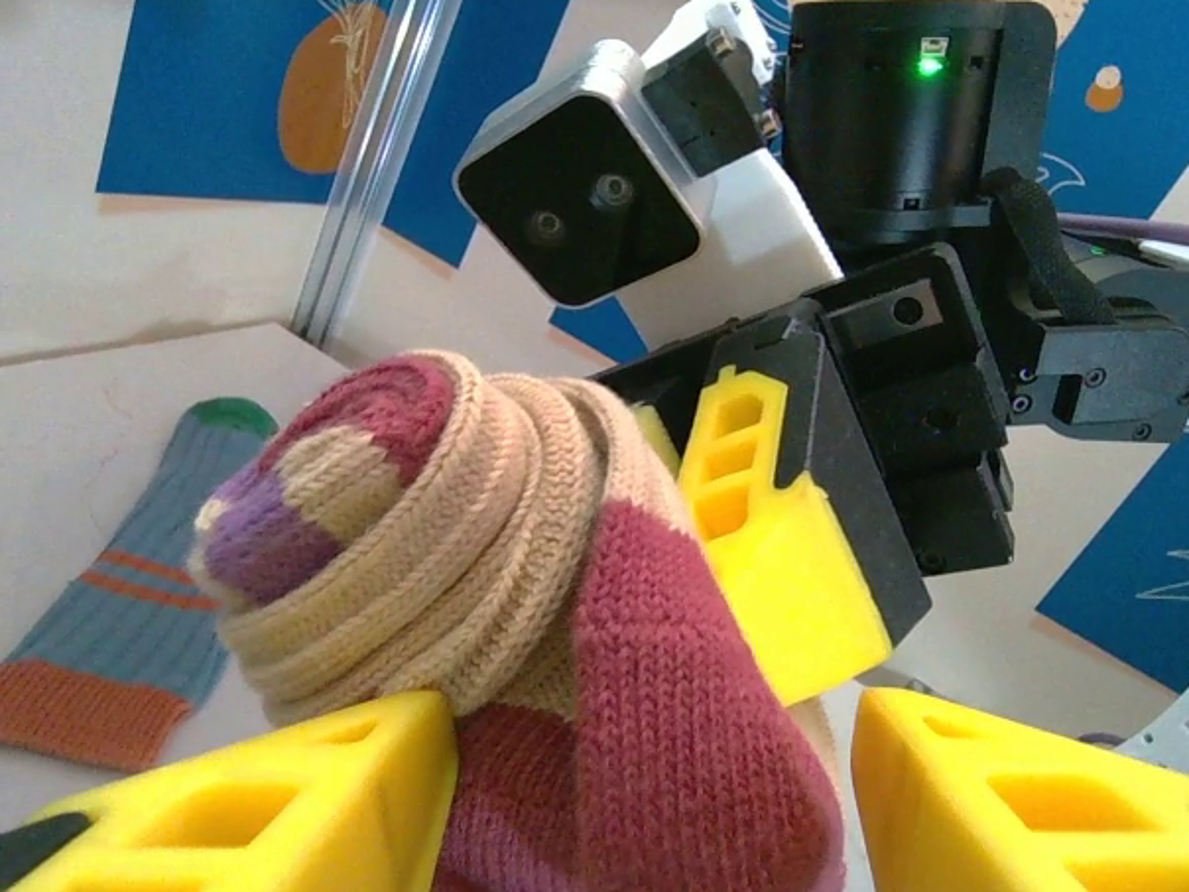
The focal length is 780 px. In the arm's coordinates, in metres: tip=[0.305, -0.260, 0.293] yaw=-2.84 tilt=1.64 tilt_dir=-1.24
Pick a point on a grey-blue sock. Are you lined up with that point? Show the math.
Grey-blue sock: pixel (119, 623)
Spot straight below the gripper: (643, 730)
Gap right in the picture ≈ -0.174 m
Gap up in the picture ≈ 0.257 m
Picture right, in the arm's axes = (cos(yaw), sin(yaw)) = (cos(-2.84), sin(-2.84)) = (-0.955, -0.297)
Picture up, in the arm's axes = (-sin(yaw), cos(yaw)) = (0.297, -0.955)
Move = gap right × picture right + gap up × picture up = -0.174 × (-0.955, -0.297) + 0.257 × (0.297, -0.955) = (0.242, -0.194) m
Goal = tip + move = (0.305, -0.260) + (0.242, -0.194) = (0.547, -0.454) m
Length of the move = √(0.242² + (-0.194)²) = 0.310 m
Lined up (within 0.02 m)? 0.310 ≥ 0.02, so no
